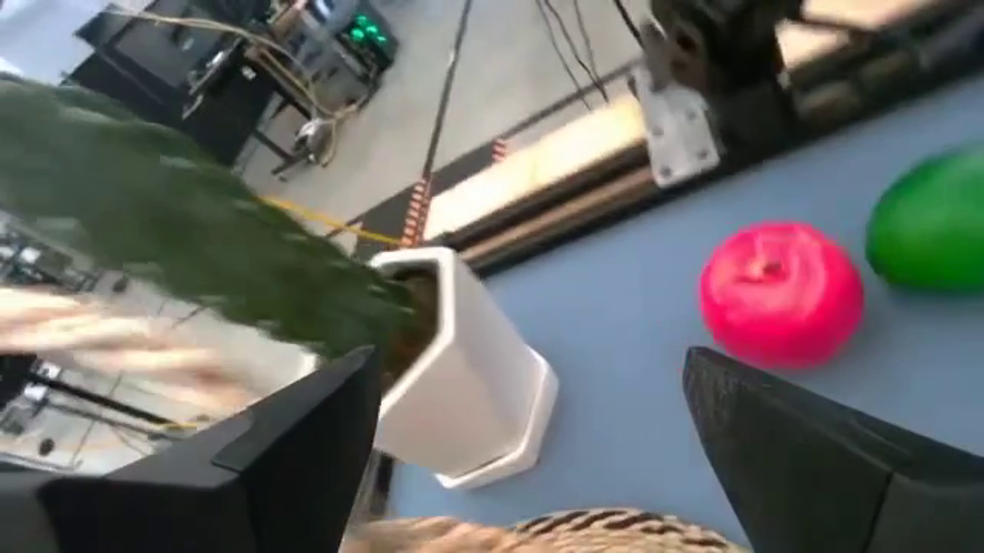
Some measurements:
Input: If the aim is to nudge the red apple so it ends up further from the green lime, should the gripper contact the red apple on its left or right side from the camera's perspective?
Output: right
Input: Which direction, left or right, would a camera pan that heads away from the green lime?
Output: left
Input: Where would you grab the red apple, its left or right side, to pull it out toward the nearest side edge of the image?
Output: right
